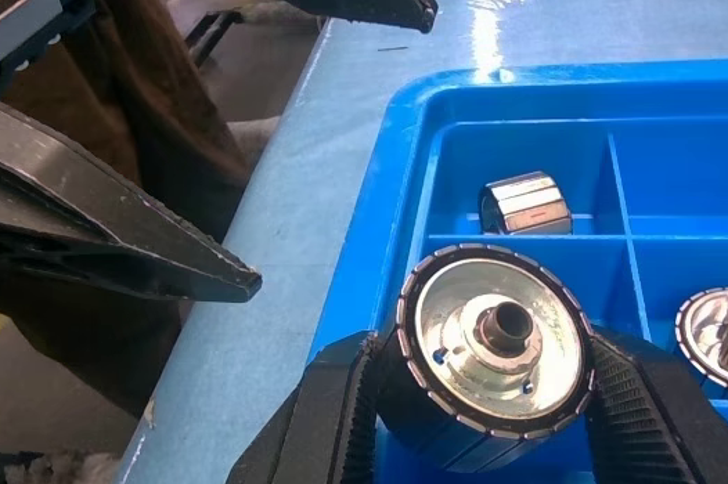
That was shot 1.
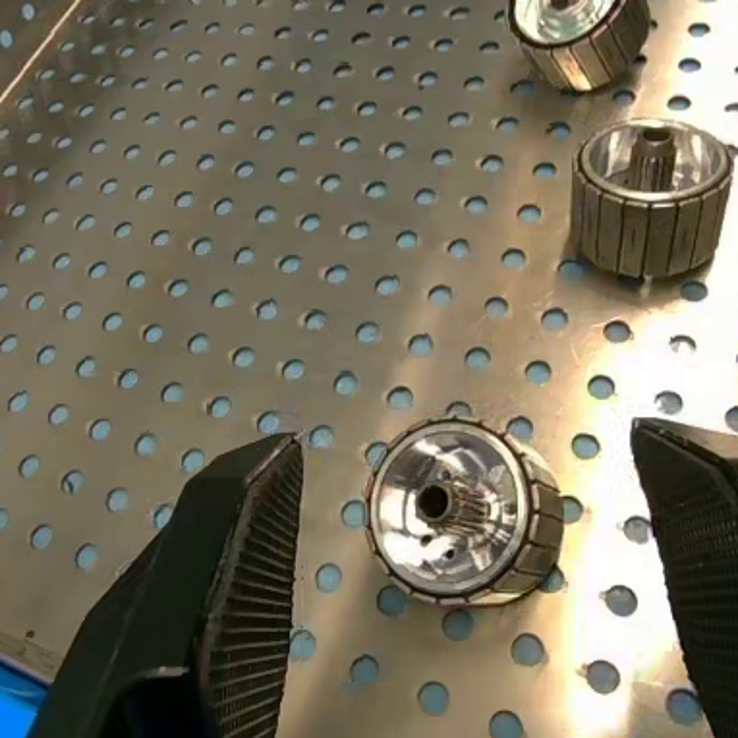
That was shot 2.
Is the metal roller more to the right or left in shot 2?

right

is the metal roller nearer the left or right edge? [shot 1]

right

